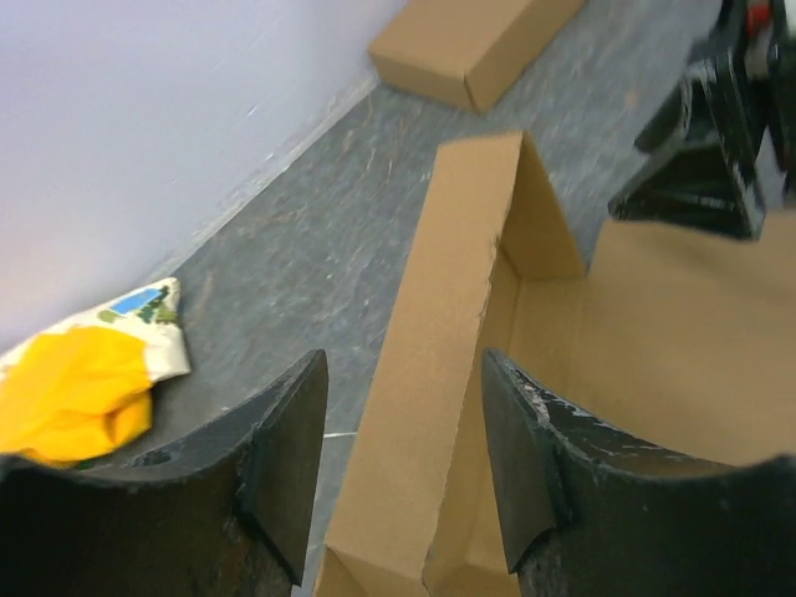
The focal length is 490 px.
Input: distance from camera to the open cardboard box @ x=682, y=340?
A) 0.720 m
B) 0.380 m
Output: B
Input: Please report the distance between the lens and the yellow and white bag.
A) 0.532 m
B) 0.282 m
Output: A
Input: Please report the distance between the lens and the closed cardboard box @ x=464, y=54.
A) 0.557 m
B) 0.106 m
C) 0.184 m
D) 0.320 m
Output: A
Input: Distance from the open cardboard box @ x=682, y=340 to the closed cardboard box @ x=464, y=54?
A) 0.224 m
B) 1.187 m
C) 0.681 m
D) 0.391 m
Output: D
